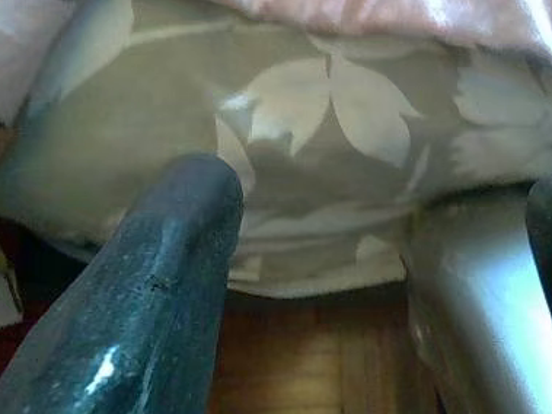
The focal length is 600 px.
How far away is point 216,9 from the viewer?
0.22m

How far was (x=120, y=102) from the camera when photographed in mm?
240

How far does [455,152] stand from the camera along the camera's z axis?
23.3 cm

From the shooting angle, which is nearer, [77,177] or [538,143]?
[538,143]

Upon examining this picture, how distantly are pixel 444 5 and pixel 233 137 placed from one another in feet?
0.33

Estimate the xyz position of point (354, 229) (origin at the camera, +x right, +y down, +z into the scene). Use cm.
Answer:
(4.1, 1.2, 30.6)

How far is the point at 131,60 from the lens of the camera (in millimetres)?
231

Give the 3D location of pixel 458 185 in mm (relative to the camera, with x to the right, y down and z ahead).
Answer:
(80, -9, 252)

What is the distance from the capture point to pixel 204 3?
0.22 metres

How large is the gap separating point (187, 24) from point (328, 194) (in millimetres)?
96

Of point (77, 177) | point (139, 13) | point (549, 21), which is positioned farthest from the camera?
point (77, 177)

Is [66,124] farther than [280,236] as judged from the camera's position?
No

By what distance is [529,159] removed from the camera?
23.3 cm

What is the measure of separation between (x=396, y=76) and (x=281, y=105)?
47mm

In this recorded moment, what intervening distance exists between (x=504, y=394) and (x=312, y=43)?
0.453ft

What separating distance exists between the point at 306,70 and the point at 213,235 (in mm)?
154

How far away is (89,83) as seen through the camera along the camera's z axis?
0.777ft

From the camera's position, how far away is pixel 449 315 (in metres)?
0.22

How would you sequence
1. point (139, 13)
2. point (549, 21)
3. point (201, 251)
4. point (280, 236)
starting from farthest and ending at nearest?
point (280, 236) → point (139, 13) → point (549, 21) → point (201, 251)

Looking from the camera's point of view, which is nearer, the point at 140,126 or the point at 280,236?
the point at 140,126

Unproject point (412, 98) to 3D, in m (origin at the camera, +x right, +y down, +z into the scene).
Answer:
(0.052, -0.042, 0.220)

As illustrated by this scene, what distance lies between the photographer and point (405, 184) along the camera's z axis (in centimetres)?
25.1

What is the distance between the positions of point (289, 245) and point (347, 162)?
3.70 inches
